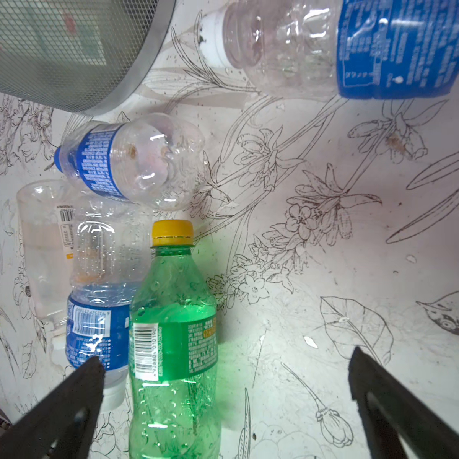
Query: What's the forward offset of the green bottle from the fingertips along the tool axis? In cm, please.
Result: 5.3 cm
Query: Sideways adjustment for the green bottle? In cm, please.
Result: left by 3.5 cm
